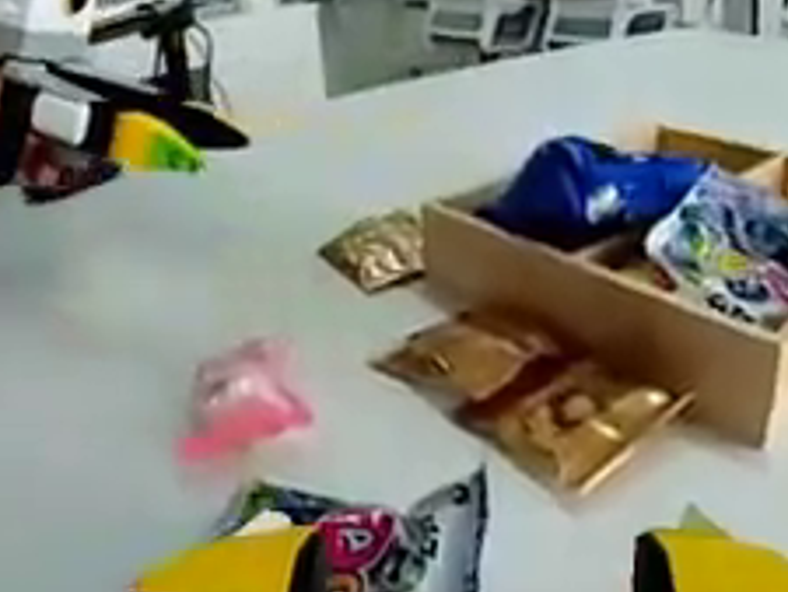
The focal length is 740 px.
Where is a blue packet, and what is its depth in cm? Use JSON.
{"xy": [576, 194], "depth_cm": 30.3}
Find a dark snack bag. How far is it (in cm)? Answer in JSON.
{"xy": [404, 569], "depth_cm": 17.7}
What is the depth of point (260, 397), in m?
0.26
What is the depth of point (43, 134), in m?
0.35
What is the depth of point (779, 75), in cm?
86.2
